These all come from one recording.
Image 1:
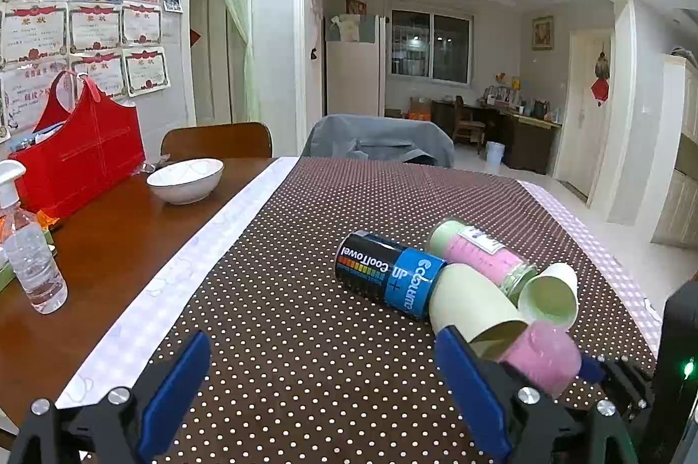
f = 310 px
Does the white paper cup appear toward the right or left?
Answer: right
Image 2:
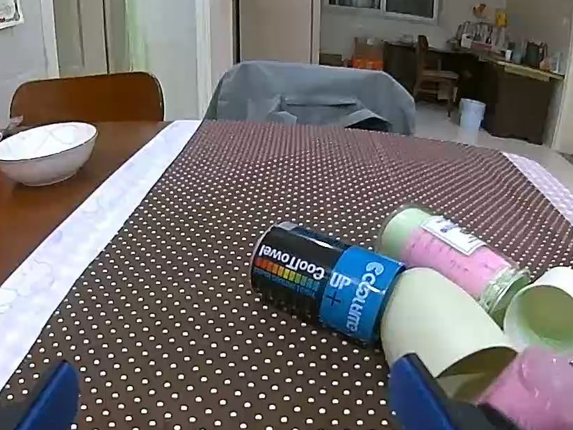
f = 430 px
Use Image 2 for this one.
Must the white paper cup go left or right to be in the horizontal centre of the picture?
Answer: left
